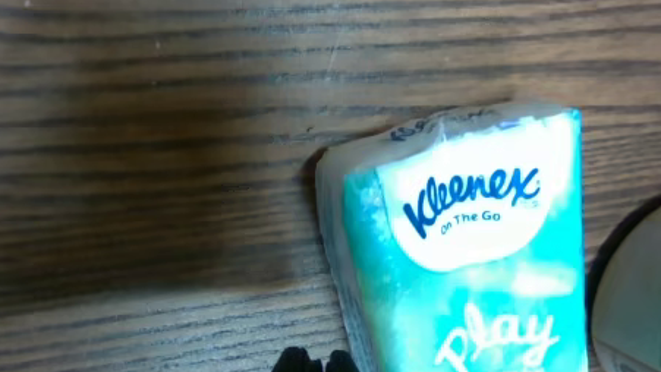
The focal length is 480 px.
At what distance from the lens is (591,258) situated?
0.134 metres

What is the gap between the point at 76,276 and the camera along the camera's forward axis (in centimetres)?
10.0

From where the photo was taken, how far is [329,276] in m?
0.115

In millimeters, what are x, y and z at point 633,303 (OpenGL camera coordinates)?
(77, -30, -121)

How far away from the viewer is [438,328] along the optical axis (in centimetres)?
9.4

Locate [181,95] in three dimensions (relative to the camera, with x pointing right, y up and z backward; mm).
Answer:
(-31, 18, -97)

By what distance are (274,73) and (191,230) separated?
0.126ft

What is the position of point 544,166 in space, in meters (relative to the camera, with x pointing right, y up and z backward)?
(0.041, 0.004, -0.092)

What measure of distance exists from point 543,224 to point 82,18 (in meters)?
0.097

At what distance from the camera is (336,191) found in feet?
0.303

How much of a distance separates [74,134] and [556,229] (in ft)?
0.322

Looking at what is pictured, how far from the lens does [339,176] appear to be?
0.090 m

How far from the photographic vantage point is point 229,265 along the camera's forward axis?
108 mm

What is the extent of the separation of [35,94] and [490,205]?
0.090 meters

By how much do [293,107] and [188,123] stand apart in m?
0.022

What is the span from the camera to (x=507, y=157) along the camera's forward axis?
0.091 m

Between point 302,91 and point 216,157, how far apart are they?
0.076 feet

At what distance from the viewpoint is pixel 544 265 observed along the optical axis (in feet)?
0.318
